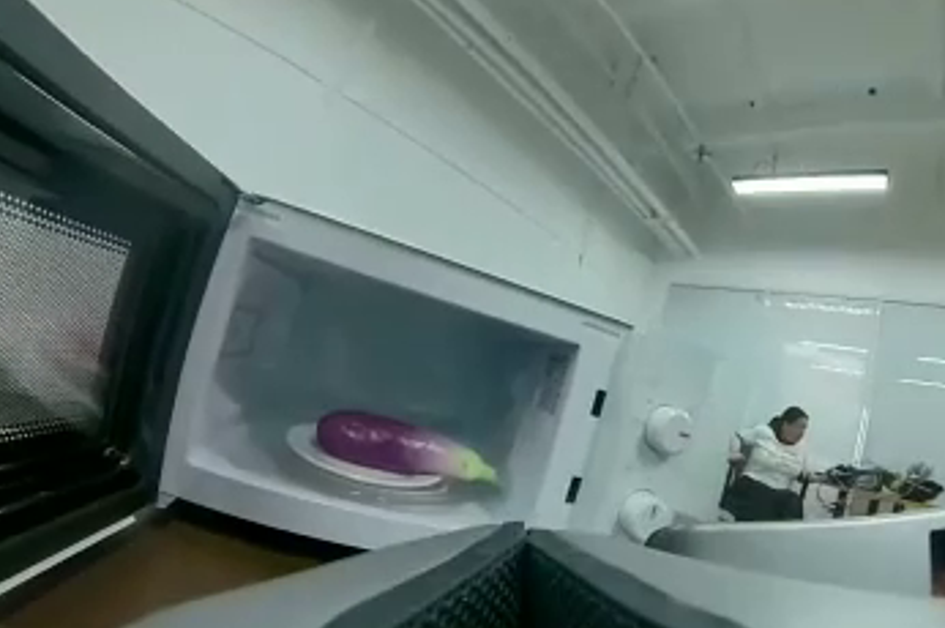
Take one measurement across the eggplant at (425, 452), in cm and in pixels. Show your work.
Physical size ~ 16.5 cm
Edges: (317, 428), (493, 468)
Size in the image = sqrt((493 - 317)**2 + (468 - 428)**2) = 180 px
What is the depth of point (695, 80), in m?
3.125
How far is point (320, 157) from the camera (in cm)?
203.8
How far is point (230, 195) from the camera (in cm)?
23.7
